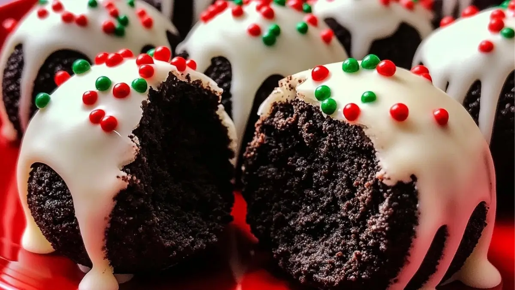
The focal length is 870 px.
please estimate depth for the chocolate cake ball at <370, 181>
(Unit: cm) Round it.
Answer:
It's 14 cm away.
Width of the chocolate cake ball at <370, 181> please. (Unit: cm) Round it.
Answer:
4 cm
